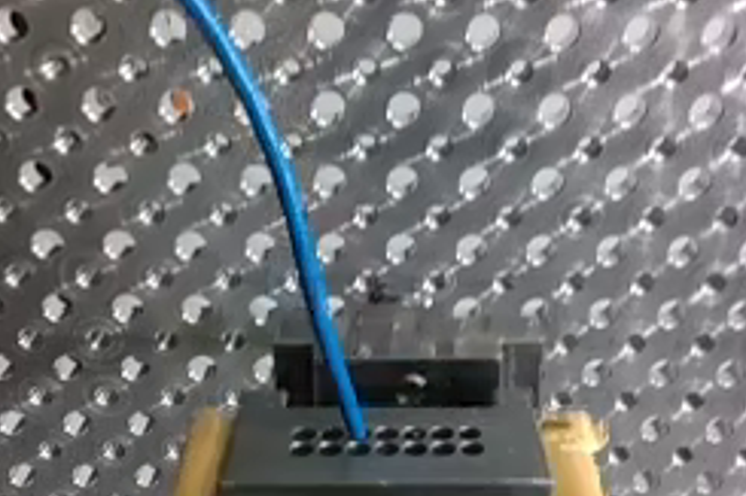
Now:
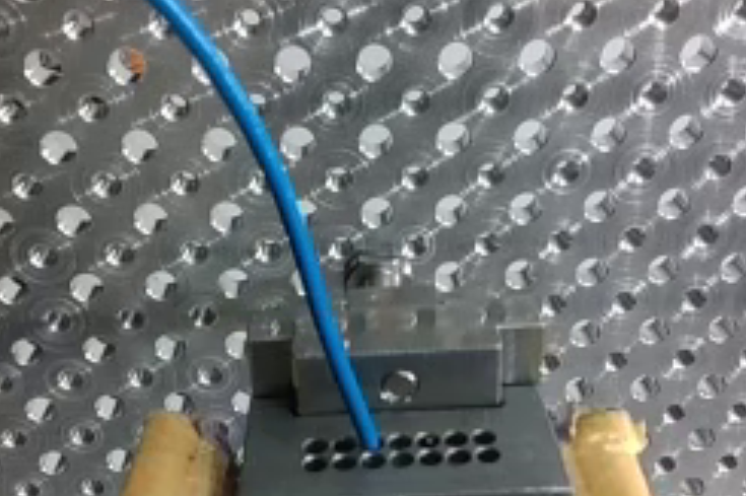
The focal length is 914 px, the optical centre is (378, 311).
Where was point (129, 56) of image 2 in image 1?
[178, 97]
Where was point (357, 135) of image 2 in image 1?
[385, 176]
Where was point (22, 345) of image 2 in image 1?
[64, 361]
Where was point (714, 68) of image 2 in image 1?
[721, 125]
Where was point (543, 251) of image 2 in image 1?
[557, 291]
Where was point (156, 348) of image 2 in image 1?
[189, 369]
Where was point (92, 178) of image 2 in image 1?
[139, 206]
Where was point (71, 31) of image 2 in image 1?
[127, 73]
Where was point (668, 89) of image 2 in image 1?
[678, 144]
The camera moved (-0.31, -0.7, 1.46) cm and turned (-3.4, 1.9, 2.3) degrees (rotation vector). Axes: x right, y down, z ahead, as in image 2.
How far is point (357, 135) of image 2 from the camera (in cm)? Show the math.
Match in image 1: (385, 176)
Lens distortion: small
Corrected for the turn = (385, 176) rotated by (3.4, -1.9, -2.3) degrees = (348, 120)
Disparity in y = 120 − 135 = -15 px
Pixels from centre = 120 − 311 = -191 px
Depth = (focal length × move down − pixels from centre × move ahead) / disparity = (914 × (-0.7) − (-191) × 1.46) / (-15) = (-639.8 − (-278.86)) / (-15) = -360.94 / (-15) = 24.1 cm
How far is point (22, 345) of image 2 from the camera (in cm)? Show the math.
Match in image 1: (64, 361)
Lens distortion: small
Corrected for the turn = (64, 361) rotated by (3.4, -1.9, -2.3) degrees = (32, 320)
Disparity in y = 320 − 345 = -25 px
Pixels from centre = 320 − 311 = 9 px
Depth = (focal length × move down − pixels from centre × move ahead) / disparity = (914 × (-0.7) − 9 × 1.46) / (-25) = (-639.8 − 13.14) / (-25) = -652.94 / (-25) = 26.1 cm
